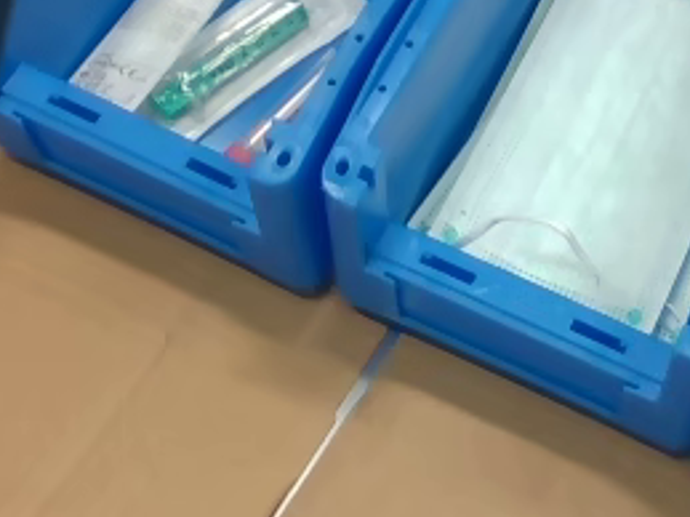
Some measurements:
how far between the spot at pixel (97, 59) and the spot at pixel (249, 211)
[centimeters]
12.3 cm or so.
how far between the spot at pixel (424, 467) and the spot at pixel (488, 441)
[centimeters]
2.7 cm or so.
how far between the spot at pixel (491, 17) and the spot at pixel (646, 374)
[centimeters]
16.0 cm or so.
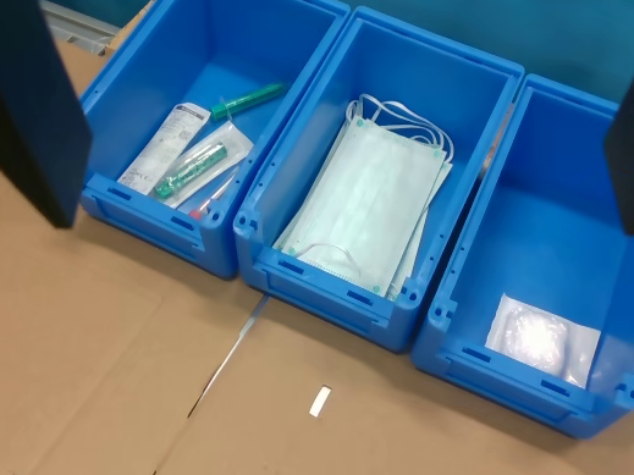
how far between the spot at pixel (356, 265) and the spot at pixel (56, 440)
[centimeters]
26.7 cm or so.
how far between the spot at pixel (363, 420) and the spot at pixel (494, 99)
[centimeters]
29.0 cm or so.
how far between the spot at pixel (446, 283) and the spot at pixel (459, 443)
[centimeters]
13.9 cm or so.
